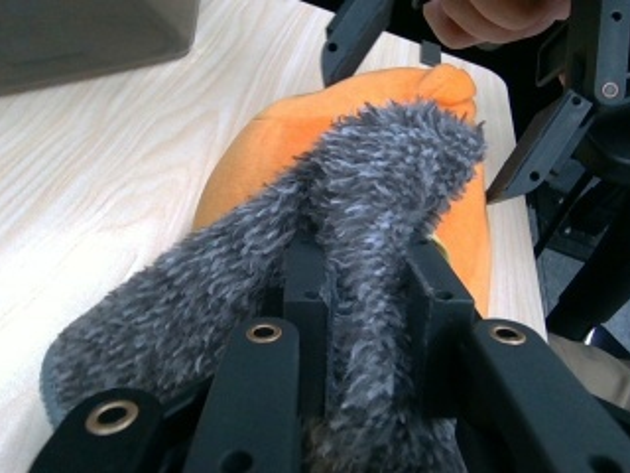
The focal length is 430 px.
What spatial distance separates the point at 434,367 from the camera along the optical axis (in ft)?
0.26

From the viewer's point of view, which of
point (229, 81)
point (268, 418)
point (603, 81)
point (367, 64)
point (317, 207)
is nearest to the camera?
point (268, 418)

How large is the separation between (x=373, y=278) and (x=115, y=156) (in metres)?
0.21

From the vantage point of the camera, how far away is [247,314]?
96mm

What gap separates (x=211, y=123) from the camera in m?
0.29

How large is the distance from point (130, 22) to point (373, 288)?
0.27 m

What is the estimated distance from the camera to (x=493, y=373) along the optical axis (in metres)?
0.06

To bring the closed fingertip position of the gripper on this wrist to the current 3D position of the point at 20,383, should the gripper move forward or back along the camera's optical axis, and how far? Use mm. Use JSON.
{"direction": "forward", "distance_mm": 54}

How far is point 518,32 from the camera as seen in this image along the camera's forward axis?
19.1cm

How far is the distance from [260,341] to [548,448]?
0.137ft

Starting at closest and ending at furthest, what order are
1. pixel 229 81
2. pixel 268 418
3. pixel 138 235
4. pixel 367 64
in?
pixel 268 418 < pixel 138 235 < pixel 229 81 < pixel 367 64

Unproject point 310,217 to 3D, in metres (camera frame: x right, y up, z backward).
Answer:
(-0.001, 0.004, -0.101)

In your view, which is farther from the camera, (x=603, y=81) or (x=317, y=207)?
(x=603, y=81)

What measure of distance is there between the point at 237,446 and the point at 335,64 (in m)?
0.12

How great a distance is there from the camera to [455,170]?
106 mm

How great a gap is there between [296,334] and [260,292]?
2.8 cm

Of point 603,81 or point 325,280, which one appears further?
point 603,81

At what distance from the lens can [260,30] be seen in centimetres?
37.5

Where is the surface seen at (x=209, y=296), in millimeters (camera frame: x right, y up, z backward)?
(-24, -14, -98)

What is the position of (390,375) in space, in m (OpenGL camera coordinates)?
(0.014, -0.026, -0.079)

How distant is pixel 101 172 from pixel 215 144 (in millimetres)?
70

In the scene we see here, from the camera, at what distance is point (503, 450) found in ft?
0.21

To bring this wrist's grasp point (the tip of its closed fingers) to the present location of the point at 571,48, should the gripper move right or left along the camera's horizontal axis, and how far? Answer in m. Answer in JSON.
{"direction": "right", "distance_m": 0.077}

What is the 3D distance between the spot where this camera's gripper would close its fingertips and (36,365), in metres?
0.14

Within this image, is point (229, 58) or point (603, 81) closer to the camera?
point (603, 81)

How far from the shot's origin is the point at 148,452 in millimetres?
54

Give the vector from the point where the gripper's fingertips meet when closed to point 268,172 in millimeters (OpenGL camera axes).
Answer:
(-27, 30, -35)
